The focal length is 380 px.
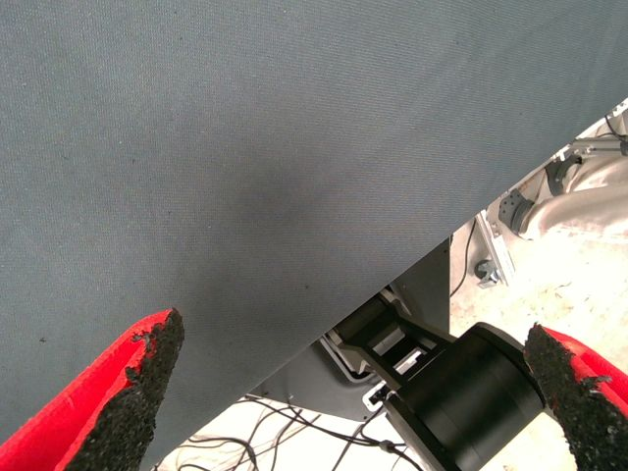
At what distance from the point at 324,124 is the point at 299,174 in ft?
0.08

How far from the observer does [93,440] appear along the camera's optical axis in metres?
0.06

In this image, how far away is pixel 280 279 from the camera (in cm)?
17.4

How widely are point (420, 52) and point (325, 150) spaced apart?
2.49 inches

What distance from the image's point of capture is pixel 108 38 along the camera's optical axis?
13.3cm

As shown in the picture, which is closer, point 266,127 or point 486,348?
point 266,127

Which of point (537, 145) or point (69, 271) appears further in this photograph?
point (537, 145)

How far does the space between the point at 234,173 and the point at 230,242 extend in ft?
0.10

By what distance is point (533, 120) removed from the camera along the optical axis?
201 mm

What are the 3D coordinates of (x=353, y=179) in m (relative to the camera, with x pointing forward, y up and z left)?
(0.175, 0.028, -0.015)

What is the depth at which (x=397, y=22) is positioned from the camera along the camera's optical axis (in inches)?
6.54

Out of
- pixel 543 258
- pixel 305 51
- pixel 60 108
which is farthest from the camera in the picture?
pixel 543 258

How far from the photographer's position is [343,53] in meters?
0.16

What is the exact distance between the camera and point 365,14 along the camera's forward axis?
0.16 metres

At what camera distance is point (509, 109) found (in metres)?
0.19

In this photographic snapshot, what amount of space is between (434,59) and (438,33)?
0.01 meters

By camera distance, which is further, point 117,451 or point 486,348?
point 486,348

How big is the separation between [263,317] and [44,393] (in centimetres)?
9.2

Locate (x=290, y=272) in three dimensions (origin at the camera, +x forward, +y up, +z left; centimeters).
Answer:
(17.5, -1.5, 1.4)

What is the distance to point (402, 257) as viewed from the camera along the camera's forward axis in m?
0.19

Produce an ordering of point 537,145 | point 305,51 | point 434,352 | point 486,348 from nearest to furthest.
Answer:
point 305,51 → point 537,145 → point 486,348 → point 434,352

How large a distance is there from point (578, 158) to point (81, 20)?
144.1 centimetres

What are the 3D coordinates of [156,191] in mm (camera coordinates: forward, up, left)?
(149, 19, 64)
